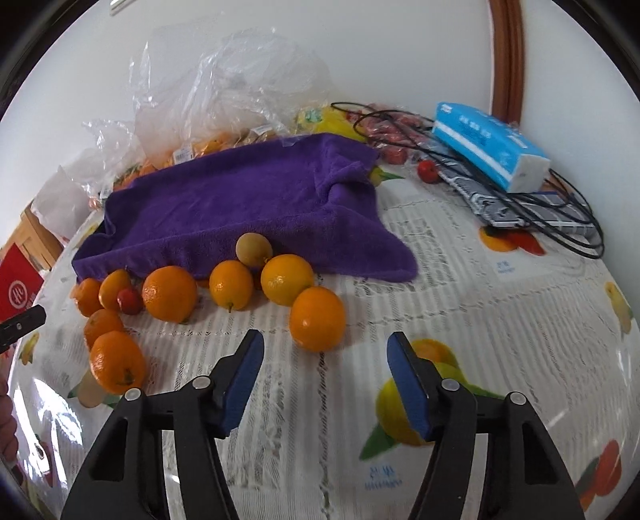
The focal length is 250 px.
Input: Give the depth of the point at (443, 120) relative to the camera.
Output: 0.262 m
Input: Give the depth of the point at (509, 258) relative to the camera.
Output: 0.161 m
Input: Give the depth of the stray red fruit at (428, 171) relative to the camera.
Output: 0.246 m
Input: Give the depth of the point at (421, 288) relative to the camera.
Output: 0.159 m
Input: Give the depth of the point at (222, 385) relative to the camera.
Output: 0.069 m
